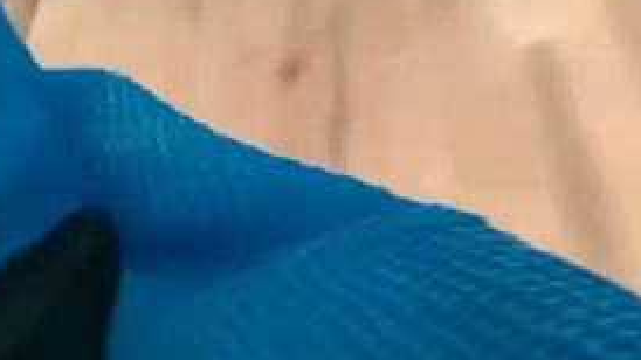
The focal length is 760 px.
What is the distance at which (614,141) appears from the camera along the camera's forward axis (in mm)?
360

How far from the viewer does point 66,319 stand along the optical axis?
7.7 cm

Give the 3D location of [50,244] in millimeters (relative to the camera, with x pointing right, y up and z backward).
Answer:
(-33, -8, -87)

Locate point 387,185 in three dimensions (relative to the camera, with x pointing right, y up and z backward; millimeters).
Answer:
(30, -2, -372)

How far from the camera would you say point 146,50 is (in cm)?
47.0

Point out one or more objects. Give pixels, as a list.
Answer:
- blue weave (382, 340)

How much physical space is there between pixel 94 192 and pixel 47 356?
40mm

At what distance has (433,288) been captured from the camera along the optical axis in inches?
4.04

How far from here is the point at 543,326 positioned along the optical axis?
0.080 metres

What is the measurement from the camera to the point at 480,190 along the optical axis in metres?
0.360

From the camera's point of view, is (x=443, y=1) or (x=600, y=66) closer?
(x=600, y=66)

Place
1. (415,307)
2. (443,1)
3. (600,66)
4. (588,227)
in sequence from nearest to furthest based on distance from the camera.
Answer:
1. (415,307)
2. (588,227)
3. (600,66)
4. (443,1)

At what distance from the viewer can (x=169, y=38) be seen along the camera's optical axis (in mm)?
472

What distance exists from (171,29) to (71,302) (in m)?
0.418

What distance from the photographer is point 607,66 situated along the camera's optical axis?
1.262 feet

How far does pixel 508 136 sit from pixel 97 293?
307 mm

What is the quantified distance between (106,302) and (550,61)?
13.27 inches

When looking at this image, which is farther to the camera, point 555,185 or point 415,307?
point 555,185
